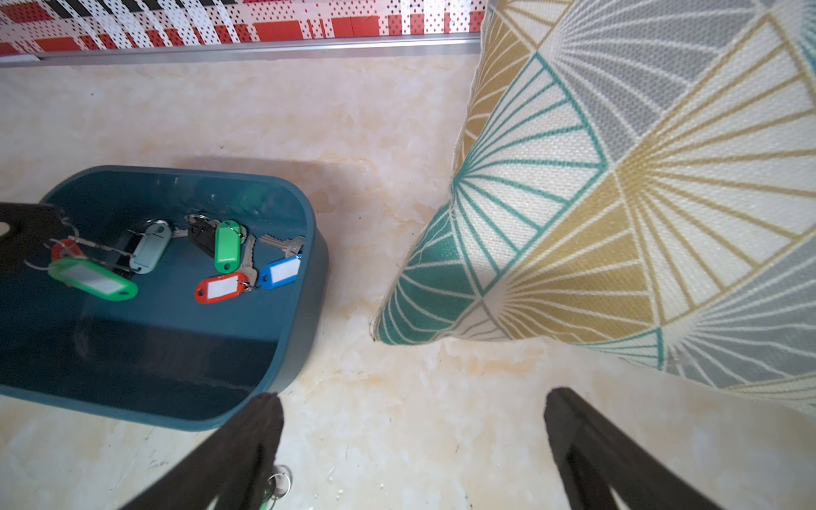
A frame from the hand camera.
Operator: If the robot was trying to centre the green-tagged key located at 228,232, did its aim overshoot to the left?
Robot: no
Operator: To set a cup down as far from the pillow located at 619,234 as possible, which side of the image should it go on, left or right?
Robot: left
